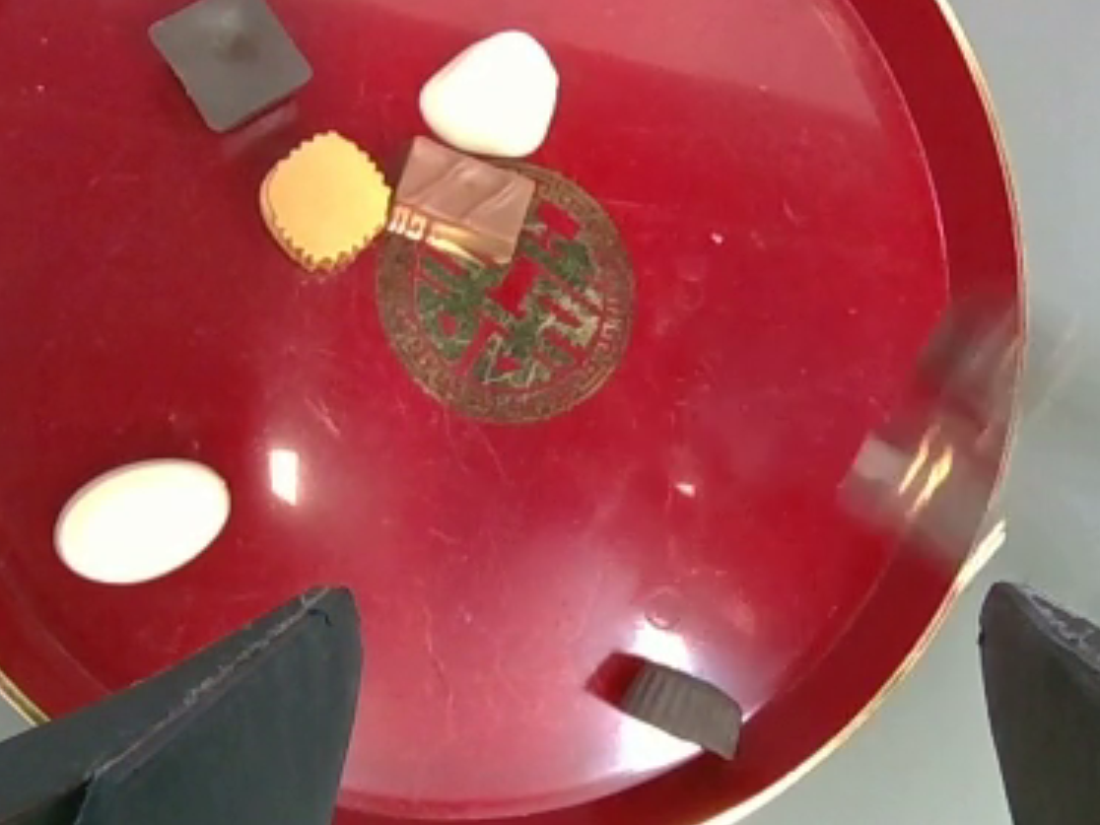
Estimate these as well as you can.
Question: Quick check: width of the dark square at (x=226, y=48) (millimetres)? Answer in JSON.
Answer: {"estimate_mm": 26}

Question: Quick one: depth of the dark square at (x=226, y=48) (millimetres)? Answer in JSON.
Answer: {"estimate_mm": 264}

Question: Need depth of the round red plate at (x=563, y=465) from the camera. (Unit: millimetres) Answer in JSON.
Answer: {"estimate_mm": 313}

